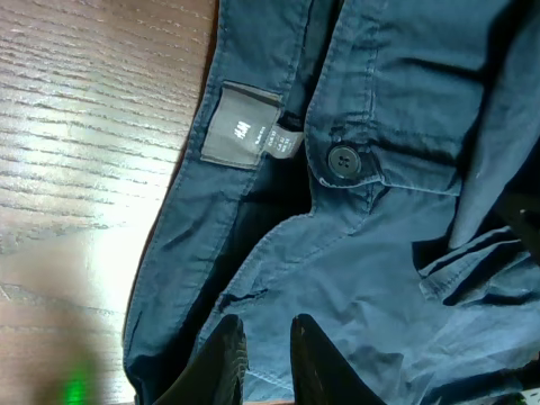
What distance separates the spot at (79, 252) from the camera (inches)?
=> 7.6 inches
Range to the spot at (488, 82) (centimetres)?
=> 19.9 centimetres
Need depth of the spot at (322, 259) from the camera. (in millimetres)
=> 236 millimetres
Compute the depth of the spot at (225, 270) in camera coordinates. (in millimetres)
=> 218 millimetres
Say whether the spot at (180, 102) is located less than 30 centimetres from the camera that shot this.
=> Yes
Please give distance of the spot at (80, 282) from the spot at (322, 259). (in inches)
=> 5.7 inches
